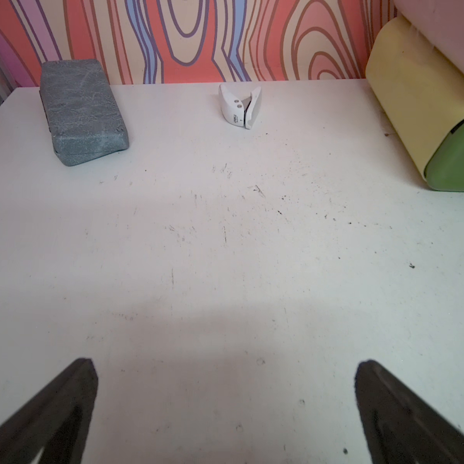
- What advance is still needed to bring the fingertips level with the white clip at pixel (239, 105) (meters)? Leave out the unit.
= 0.254
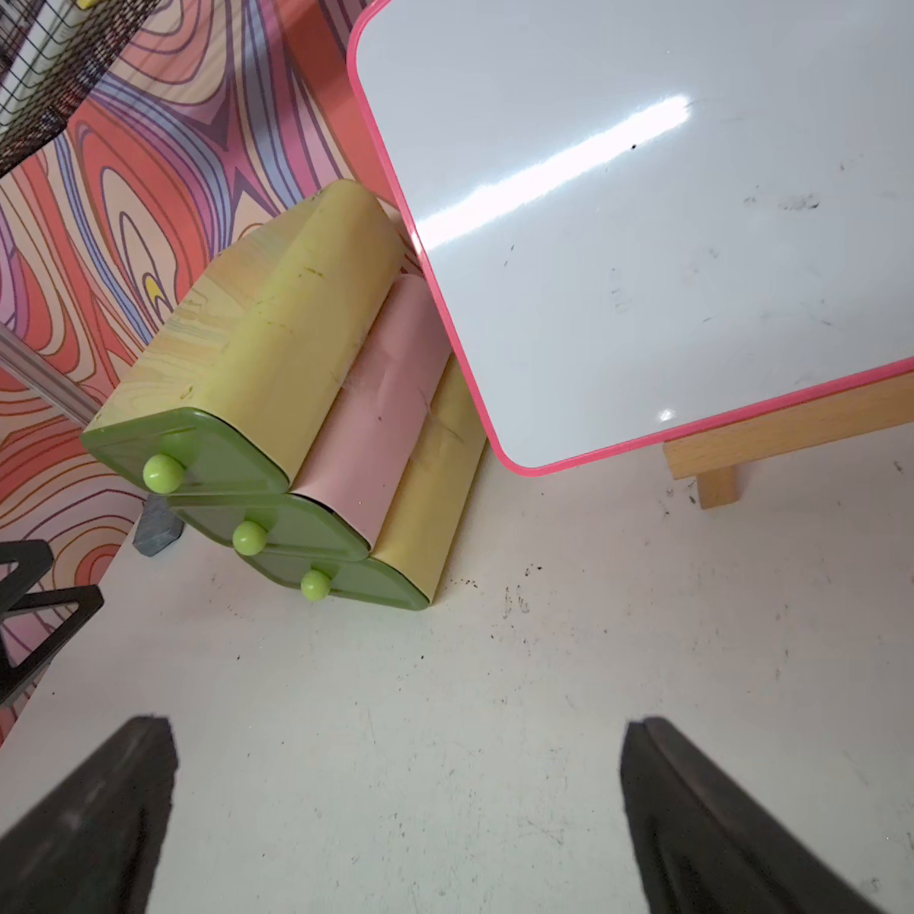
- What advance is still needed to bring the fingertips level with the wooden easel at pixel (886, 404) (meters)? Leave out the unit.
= 0.169
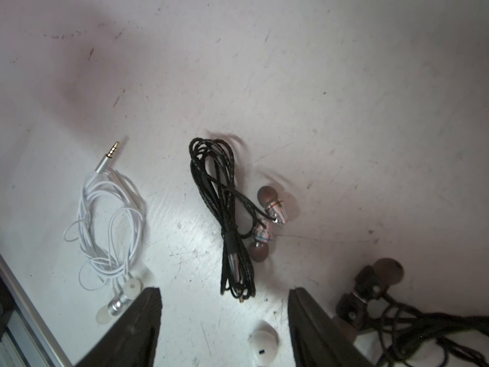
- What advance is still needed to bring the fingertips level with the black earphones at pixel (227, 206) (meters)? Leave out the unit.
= 0.047
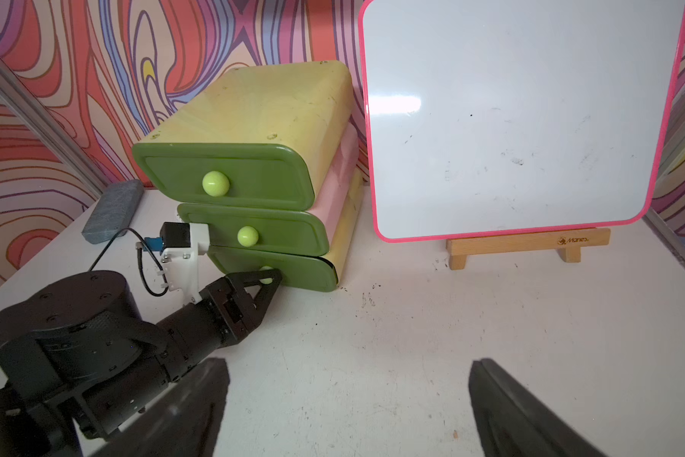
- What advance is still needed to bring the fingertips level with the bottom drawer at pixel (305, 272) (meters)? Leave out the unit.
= 0.229
